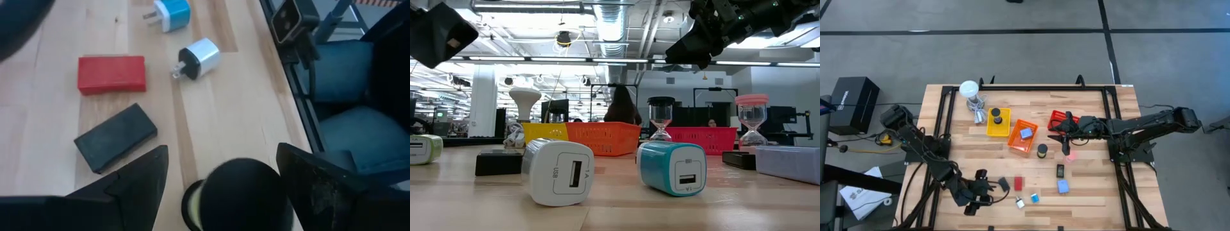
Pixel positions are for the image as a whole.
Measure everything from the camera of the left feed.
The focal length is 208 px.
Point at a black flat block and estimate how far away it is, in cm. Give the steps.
Position in the image: (115, 136)
Edge pixels: (84, 158), (146, 115)
Apparent span = √((146 − 84)² + (158 − 115)²) = 75 px
True span ≈ 6.1 cm
Distance from the camera = focal length × true span / apparent span = 208 × 6.1 / 75 = 16.9 cm
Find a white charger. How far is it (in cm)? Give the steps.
Position in the image: (199, 57)
Edge pixels: (171, 72), (217, 49)
Apparent span = √((217 − 171)² + (72 − 49)²) = 51 px
True span ≈ 5.4 cm
Distance from the camera = focal length × true span / apparent span = 208 × 5.4 / 51 = 22.0 cm
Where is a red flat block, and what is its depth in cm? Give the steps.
Position in the image: (111, 72)
Edge pixels: (77, 75), (145, 75)
Apparent span = 145 − 77 = 68 px
True span ≈ 6.2 cm
Distance from the camera = focal length × true span / apparent span = 208 × 6.2 / 68 = 19.0 cm
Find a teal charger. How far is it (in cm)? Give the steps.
Position in the image: (171, 12)
Edge pixels: (143, 16), (189, 16)
Apparent span = 189 − 143 = 46 px
True span ≈ 5.4 cm
Distance from the camera = focal length × true span / apparent span = 208 × 5.4 / 46 = 24.4 cm
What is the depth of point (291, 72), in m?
0.26
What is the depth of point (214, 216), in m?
0.08
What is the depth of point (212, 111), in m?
0.22
